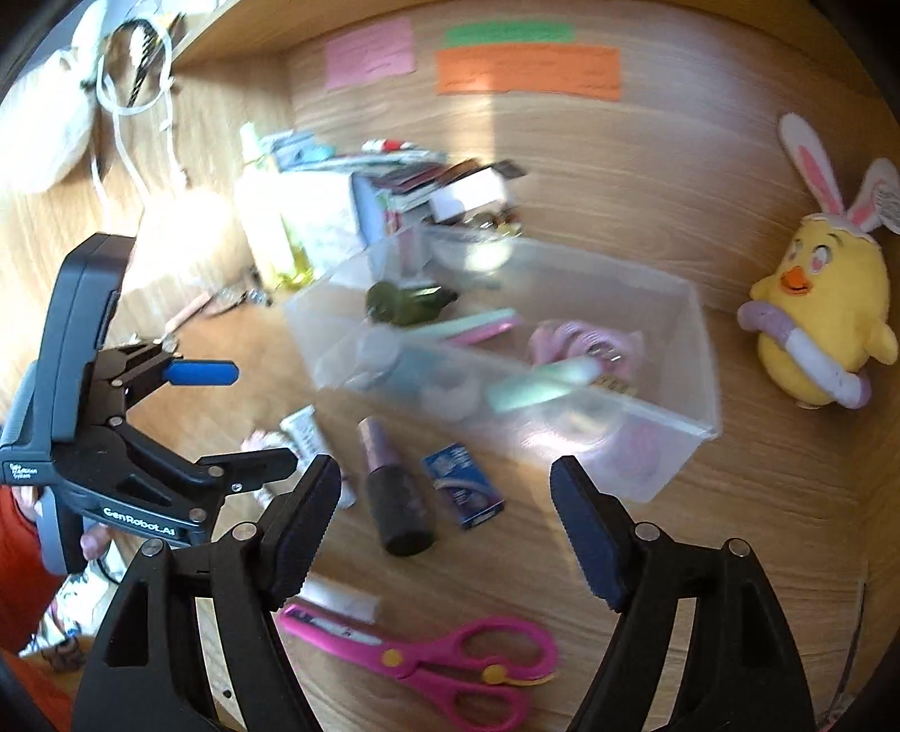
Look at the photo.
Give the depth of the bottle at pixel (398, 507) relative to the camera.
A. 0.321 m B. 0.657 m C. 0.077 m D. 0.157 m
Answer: D.
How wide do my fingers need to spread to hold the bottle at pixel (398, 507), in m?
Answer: 0.024 m
